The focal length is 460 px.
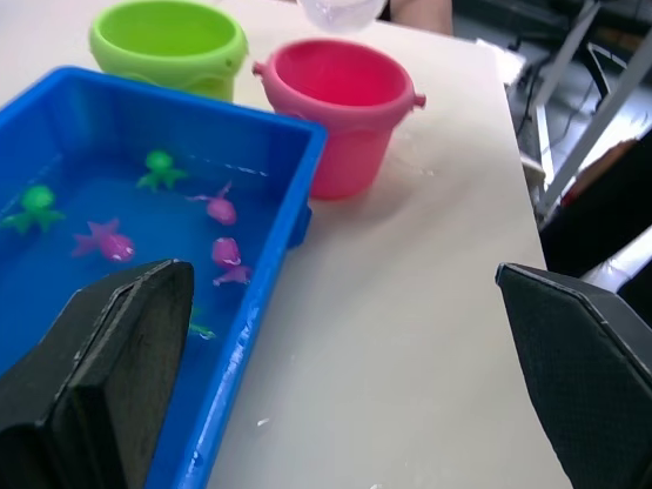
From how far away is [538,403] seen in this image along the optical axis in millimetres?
84

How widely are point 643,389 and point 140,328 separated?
0.07 meters

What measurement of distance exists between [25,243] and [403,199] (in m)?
0.29

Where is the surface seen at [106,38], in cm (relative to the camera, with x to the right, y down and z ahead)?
(-17.1, -16.0, 35.9)

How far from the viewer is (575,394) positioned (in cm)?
7.2

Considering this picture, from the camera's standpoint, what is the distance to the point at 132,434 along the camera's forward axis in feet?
0.22

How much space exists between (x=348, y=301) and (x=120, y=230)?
16.0cm

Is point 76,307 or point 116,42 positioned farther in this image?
point 116,42

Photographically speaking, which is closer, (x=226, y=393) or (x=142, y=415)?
(x=142, y=415)

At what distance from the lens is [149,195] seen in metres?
0.34

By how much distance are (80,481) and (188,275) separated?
46 mm

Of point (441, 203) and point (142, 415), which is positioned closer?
point (142, 415)

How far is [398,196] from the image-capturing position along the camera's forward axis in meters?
0.41

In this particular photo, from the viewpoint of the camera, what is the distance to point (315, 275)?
32.8cm

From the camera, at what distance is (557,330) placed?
78mm

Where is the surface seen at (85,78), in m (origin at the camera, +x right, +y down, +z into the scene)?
(-0.171, -0.118, 0.328)

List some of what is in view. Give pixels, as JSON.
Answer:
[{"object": "green bucket", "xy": [169, 45]}]

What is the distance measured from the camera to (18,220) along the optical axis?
29.7cm
